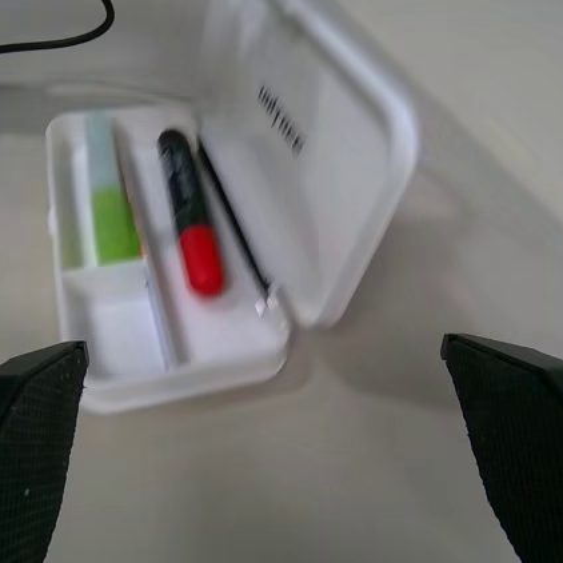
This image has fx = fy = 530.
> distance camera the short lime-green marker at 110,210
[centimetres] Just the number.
24.8
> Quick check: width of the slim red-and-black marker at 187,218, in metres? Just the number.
0.017
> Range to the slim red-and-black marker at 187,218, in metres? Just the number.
0.250
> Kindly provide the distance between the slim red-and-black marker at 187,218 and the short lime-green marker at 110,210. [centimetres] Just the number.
3.7
